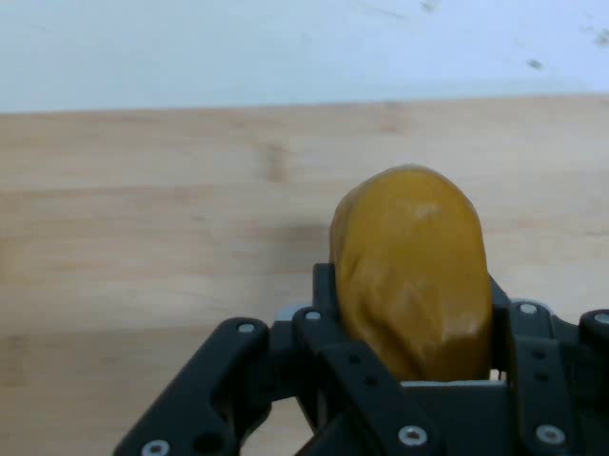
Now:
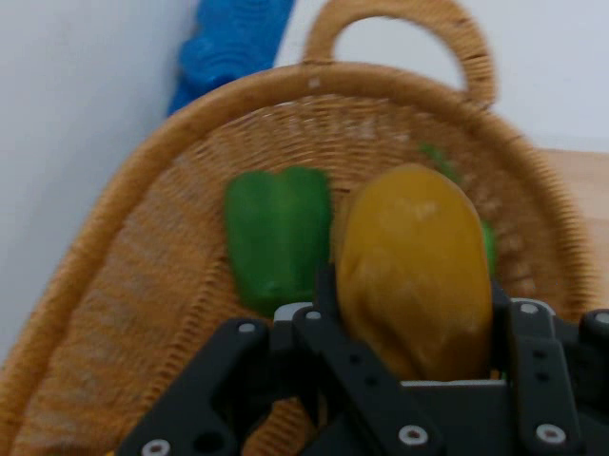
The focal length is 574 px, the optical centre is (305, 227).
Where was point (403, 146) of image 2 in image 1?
out of view
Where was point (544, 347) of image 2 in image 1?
on the gripper
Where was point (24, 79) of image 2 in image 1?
out of view
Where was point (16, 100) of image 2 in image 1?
out of view
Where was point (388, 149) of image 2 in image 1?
out of view
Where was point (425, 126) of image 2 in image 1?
out of view
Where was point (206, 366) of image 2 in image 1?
on the gripper
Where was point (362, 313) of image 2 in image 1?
moved
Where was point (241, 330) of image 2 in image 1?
on the gripper
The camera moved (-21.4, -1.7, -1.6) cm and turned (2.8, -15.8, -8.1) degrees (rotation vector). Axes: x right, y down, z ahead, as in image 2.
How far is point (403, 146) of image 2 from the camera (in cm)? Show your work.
Match in image 1: out of view, so can't triangulate
Estimated depth ≈ 34.0 cm
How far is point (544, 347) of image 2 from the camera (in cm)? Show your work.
Match in image 1: it moves with the camera, so can't triangulate
Estimated depth ≈ 12.0 cm
